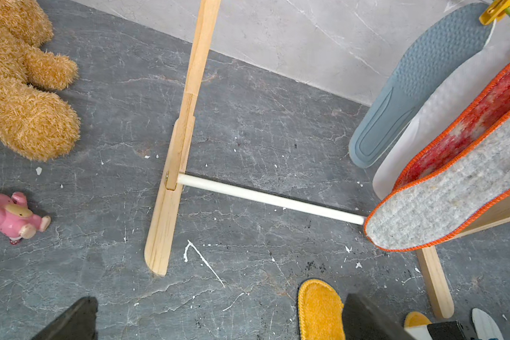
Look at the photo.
Do you need to move left to be aligned with the blue-grey insole located at (x=426, y=80)?
nope
Quick one: depth of the red-white mottled insole located at (x=503, y=97) (centimetres)? Roughly is fine. Number only.
25
Need to align with the white insole located at (x=436, y=111): what's my horizontal and vertical correction (centimetres)? Roughly is fine. Number only. Use signs: + is right and down.
+27, -1
How far is the pink toy located at (x=7, y=215) beyond where the jaws currently end, along the gripper axis (centimetres)? Roughly is fine. Number only.
14
how far till the fingertips are even with the grey felt insole located at (x=472, y=174)
Give it in centimetres. Roughly is fine. Number only.
17
sideways offset the pink toy located at (x=7, y=215) vs gripper
Give it in centimetres. Roughly is fine. Number only. Count right as positive.
-21
In gripper-forward terms, how far away is the blue-grey insole located at (x=426, y=80) from the tips (centimetres)? Roughly is fine. Number only.
29
If I'm looking through this camera, how far away is the white insole located at (x=436, y=111) (centimetres)? Roughly is fine. Number only.
32
